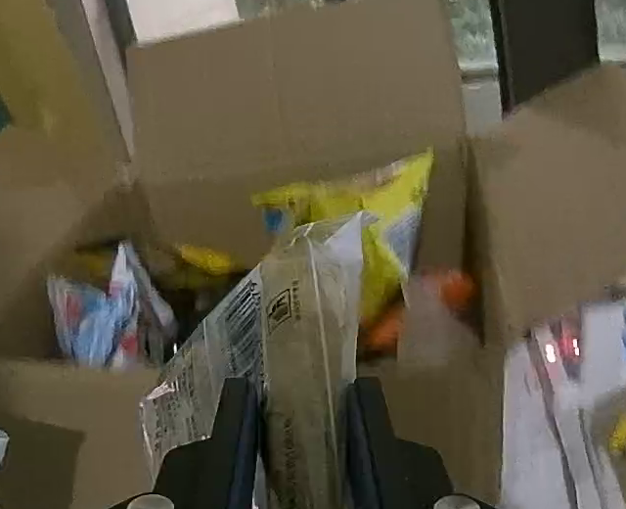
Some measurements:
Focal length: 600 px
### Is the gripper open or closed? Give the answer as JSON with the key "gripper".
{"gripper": "closed"}

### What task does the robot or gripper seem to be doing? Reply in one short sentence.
It seems to be moving a packaged item into or out of a box of assorted goods.

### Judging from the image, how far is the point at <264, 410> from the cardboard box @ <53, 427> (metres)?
about 0.203 m

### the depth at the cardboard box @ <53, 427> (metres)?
about 0.275 m

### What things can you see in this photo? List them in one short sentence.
I can see a cardboard box with open flaps, a clear plastic package with a barcode, a yellow bag, a blue, white and red packet, some orange items and two dark gripper fingers.

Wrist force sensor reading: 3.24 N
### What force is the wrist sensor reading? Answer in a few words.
3.24 N

